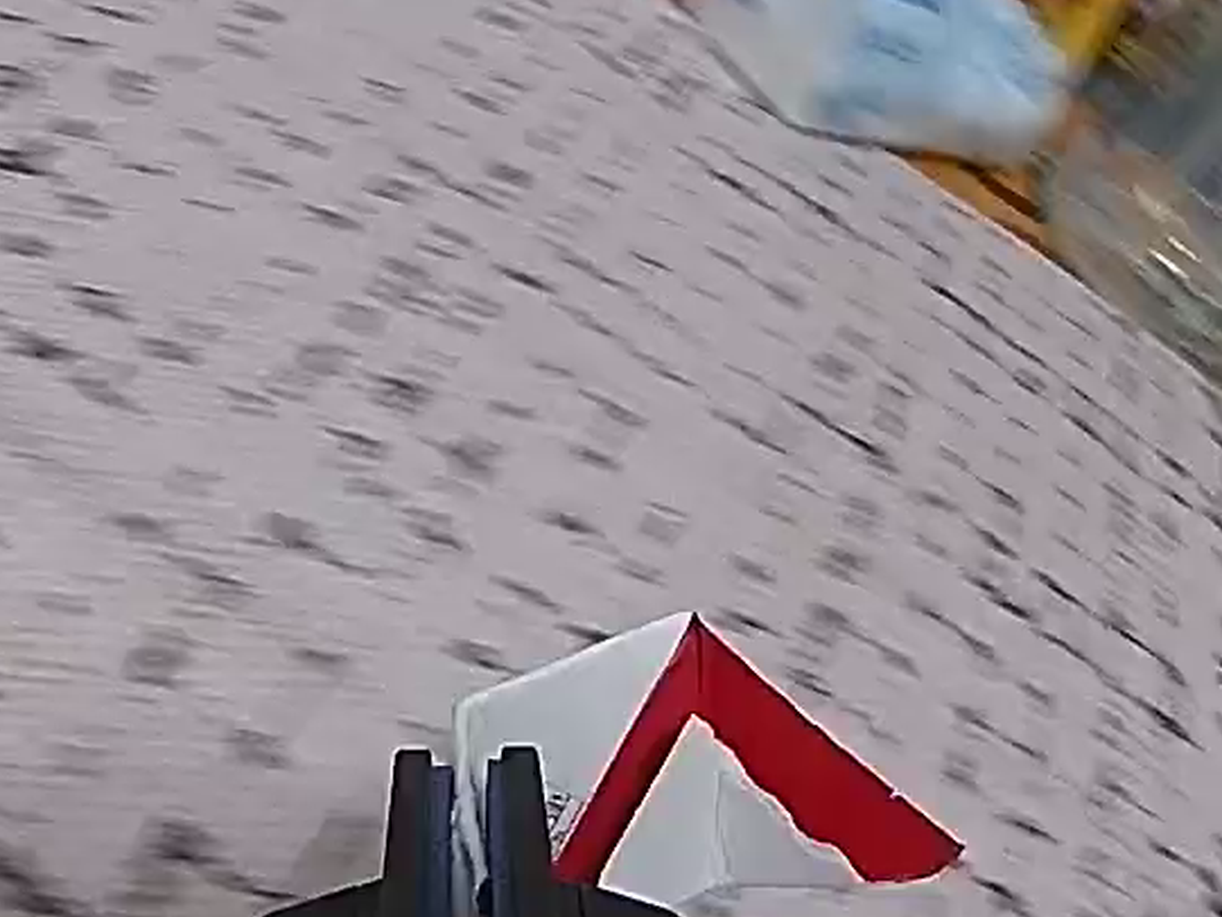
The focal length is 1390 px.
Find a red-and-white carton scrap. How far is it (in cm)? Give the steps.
Location: (690, 778)
Edge pixels: (681, 616), (710, 899)
Size in pixels = √((710 - 681)² + (899 - 616)²) = 284 px
Actual size ≈ 3.1 cm
Distance from the camera = focal length · actual size / size in pixels = 1390 · 3.1 / 284 = 15.2 cm
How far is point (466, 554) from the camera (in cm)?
26.4
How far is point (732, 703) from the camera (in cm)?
14.6
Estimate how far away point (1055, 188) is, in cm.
50.0
